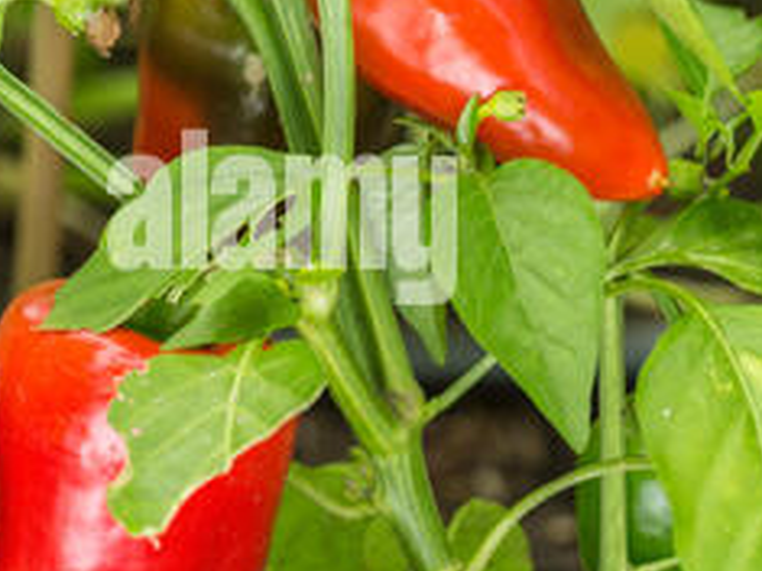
gripper aperture needed for the green leaf at (x=533, y=283)? 28 millimetres
Tell me the distance from the viewpoint to the green leaf at (x=533, y=283). 603 millimetres, roughly.
